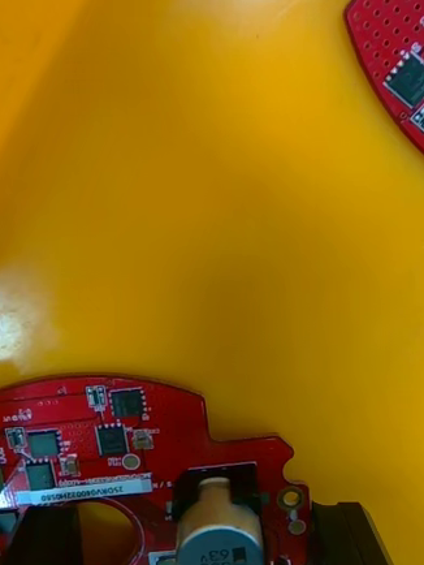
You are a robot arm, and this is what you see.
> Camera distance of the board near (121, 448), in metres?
Approximately 0.101 metres.
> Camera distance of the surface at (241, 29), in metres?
Approximately 0.077 metres.
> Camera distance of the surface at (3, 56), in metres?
Approximately 0.077 metres.
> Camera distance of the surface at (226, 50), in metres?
Approximately 0.078 metres.
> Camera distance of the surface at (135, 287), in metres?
Approximately 0.094 metres.
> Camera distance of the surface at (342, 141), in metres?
Approximately 0.084 metres.
